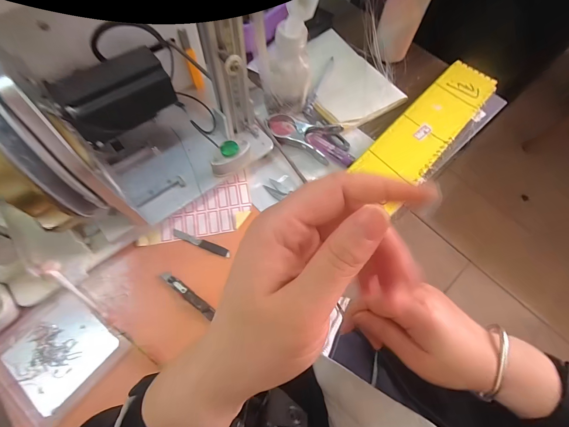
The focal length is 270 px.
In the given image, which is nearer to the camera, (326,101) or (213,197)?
(213,197)

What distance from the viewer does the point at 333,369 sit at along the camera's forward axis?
1.008 feet

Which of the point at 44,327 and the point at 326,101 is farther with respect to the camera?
the point at 326,101

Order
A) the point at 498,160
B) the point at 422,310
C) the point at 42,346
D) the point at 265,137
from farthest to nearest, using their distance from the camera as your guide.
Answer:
1. the point at 498,160
2. the point at 265,137
3. the point at 42,346
4. the point at 422,310

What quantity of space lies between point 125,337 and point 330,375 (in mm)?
226

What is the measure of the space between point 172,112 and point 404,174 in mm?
347

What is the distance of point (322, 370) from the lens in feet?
1.04

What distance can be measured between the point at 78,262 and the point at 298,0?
0.39 meters

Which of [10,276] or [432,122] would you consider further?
[432,122]

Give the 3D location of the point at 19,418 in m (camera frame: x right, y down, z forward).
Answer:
(-0.258, 0.199, 0.266)

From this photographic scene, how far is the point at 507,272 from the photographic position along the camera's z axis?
1562 mm

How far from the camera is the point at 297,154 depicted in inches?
16.30

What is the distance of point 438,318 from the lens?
0.706ft

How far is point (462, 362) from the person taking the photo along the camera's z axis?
0.22 meters

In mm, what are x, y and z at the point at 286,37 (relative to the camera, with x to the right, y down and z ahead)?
(3, -222, 344)

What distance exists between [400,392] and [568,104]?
144.1 cm

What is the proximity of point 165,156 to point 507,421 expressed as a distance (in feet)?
1.49

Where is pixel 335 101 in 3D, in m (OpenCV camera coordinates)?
(0.082, -0.183, 0.446)

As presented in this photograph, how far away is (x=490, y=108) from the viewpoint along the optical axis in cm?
48.3

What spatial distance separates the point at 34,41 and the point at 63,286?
0.815 ft

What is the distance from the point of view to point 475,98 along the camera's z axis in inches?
17.29

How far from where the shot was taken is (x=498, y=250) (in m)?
1.55

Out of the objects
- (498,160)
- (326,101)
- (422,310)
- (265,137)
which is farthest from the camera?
(498,160)
